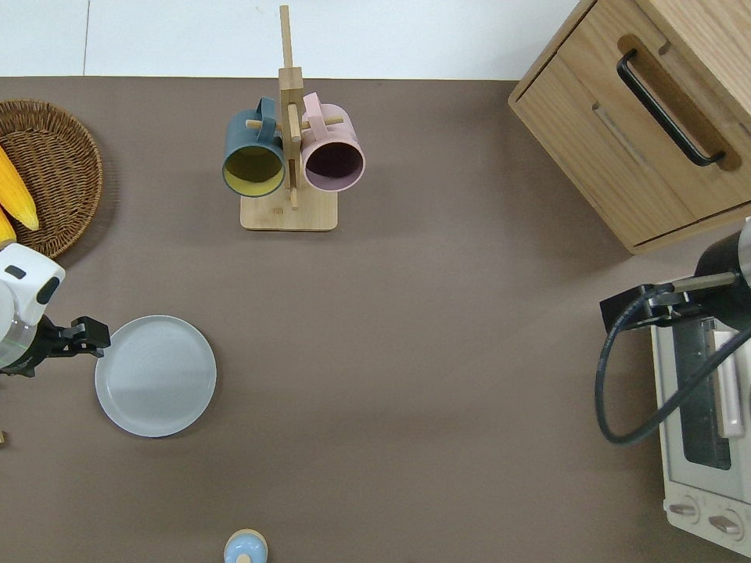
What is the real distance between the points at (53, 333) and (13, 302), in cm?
9.8
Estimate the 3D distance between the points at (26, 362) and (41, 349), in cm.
2.0
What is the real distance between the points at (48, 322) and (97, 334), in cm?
6.3
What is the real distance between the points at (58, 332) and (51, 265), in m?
0.102
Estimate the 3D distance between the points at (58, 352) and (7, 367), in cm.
7.2
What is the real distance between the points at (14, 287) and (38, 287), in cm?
2.2
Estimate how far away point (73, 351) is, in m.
0.655
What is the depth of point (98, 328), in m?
0.662
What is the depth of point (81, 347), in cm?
66.4
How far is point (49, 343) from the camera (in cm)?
60.0
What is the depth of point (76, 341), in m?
0.664
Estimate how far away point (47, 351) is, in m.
0.600
